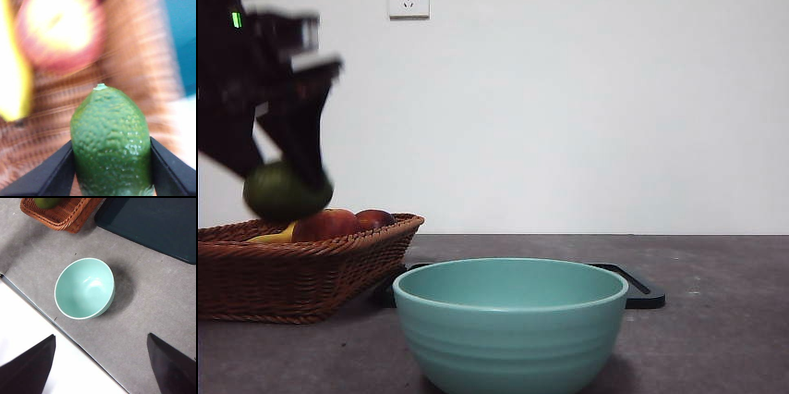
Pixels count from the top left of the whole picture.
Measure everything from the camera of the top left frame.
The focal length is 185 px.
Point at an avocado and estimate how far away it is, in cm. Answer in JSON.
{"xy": [110, 143], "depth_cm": 8.7}
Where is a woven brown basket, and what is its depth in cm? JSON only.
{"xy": [143, 78], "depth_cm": 15.1}
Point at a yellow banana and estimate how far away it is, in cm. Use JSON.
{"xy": [6, 78], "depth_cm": 15.5}
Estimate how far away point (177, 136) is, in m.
0.143
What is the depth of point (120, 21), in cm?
15.2
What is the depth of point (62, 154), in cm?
9.7
